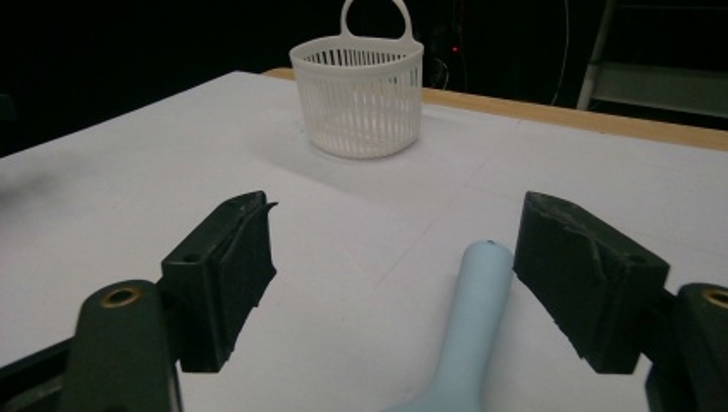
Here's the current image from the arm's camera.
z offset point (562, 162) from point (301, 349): 124 mm
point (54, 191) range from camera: 379 mm
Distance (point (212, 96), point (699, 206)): 589 mm
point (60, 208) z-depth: 350 mm
